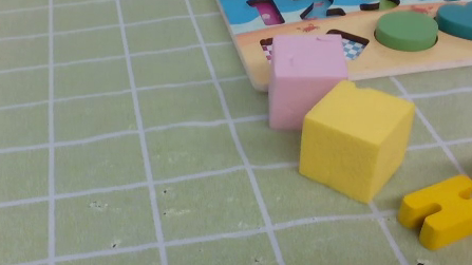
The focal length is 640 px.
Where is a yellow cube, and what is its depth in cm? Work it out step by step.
Position in the image: (358, 128)
Edge pixels: (337, 189), (370, 89)
Apparent span = √((370 − 337)² + (189 − 89)²) = 105 px
True span ≈ 5.0 cm
Depth = focal length × true span / apparent span = 640 × 5.0 / 105 = 30.5 cm
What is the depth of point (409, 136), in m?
0.308
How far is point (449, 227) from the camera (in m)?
0.269
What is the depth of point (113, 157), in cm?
33.8
